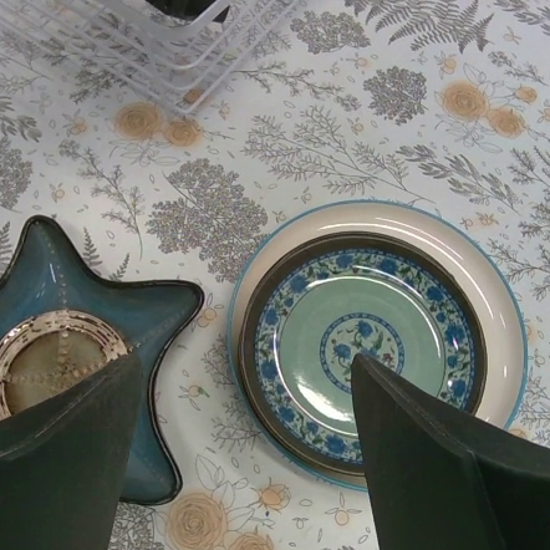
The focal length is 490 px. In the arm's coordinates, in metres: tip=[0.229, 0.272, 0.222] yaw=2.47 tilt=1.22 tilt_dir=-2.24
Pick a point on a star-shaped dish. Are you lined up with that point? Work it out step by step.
Star-shaped dish: at (54, 322)
Where the gripper would land if lowered vertically: (251, 432)
Gap right in the picture ≈ -0.144 m
Gap up in the picture ≈ 0.076 m
Picture right, in the arm's axes = (cos(yaw), sin(yaw)) = (cos(2.47), sin(2.47)) = (-0.783, 0.622)
Picture up, in the arm's axes = (-sin(yaw), cos(yaw)) = (-0.622, -0.783)
Move = gap right × picture right + gap up × picture up = -0.144 × (-0.783, 0.622) + 0.076 × (-0.622, -0.783) = (0.065, -0.149) m
Target = tip + move = (0.229, 0.272) + (0.065, -0.149) = (0.294, 0.123) m
Distance to move = √(0.065² + (-0.149)²) = 0.163 m
Lined up (within 0.02 m)? 0.163 ≥ 0.02, so no
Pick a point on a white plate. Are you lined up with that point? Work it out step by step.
White plate: at (393, 220)
Where the gripper would land if lowered vertically: (251, 432)
Gap right in the picture ≈ 0.106 m
Gap up in the picture ≈ 0.149 m
Picture right, in the arm's axes = (cos(yaw), sin(yaw)) = (cos(2.47), sin(2.47)) = (-0.783, 0.622)
Picture up, in the arm's axes = (-sin(yaw), cos(yaw)) = (-0.622, -0.783)
Move = gap right × picture right + gap up × picture up = 0.106 × (-0.783, 0.622) + 0.149 × (-0.622, -0.783) = (-0.176, -0.051) m
Target = tip + move = (0.229, 0.272) + (-0.176, -0.051) = (0.053, 0.221) m
Distance to move = √((-0.176)² + (-0.051)²) = 0.183 m
Lined up (within 0.02 m)? 0.183 ≥ 0.02, so no
